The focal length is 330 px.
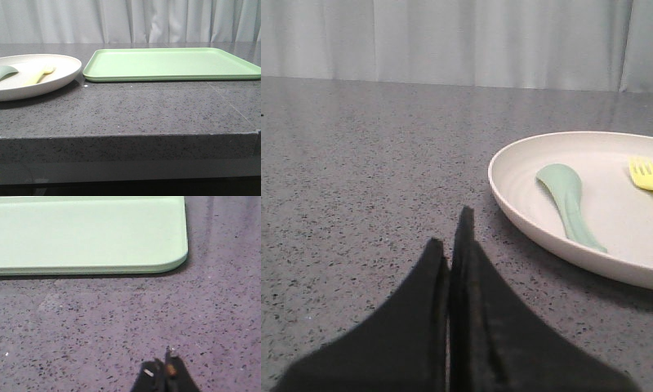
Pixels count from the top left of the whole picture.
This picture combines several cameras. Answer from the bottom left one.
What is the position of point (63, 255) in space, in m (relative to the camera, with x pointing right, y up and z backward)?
(-0.074, 0.043, -0.371)

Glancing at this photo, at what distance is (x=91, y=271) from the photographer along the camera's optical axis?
0.321 m

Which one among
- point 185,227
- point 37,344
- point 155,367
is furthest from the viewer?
point 185,227

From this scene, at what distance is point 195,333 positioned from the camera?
0.236m

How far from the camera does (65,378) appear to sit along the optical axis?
211 mm

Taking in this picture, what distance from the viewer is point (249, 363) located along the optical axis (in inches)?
8.06

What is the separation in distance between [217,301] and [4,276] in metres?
0.209

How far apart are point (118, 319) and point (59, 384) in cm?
7.3

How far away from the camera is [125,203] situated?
20.73 inches

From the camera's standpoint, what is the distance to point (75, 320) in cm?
26.4

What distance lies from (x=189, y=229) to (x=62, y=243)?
15.8 cm

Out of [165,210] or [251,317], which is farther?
[165,210]

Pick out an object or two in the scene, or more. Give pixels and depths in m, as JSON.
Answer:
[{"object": "tray", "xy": [65, 233], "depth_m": 0.428}]

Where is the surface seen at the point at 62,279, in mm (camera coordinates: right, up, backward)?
(-66, 14, -327)

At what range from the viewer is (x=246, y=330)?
0.232m

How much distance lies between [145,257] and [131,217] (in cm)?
13.6

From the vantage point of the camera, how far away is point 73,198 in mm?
549

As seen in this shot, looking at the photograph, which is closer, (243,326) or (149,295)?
(243,326)
